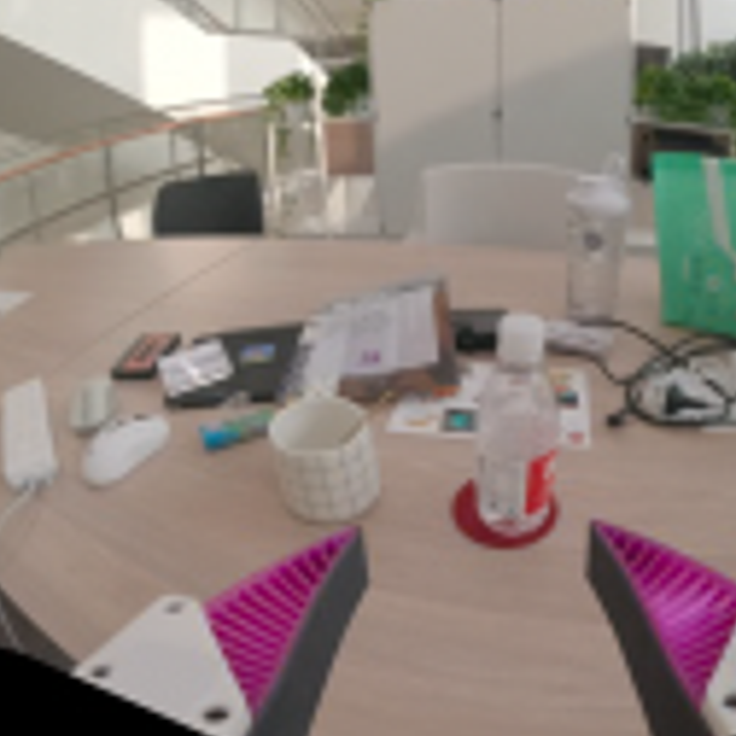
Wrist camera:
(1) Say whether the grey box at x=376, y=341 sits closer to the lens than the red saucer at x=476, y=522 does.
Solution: No.
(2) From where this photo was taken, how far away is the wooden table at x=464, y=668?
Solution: About 28.2 centimeters.
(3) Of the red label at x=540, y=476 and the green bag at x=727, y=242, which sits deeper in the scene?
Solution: The green bag.
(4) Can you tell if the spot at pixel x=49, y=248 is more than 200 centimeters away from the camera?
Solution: No.
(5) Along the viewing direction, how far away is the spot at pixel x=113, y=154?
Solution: About 357.0 centimeters.
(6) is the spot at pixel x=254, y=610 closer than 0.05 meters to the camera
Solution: No.
